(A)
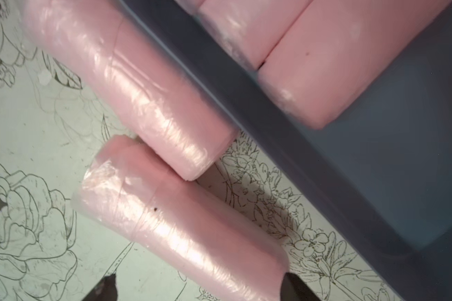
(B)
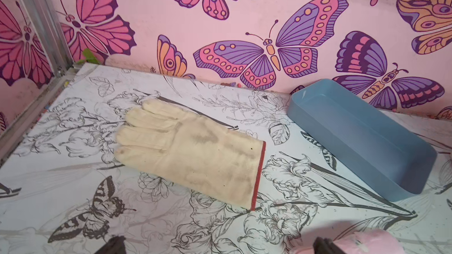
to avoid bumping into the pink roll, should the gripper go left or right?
Left

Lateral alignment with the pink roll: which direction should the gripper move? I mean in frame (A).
Left

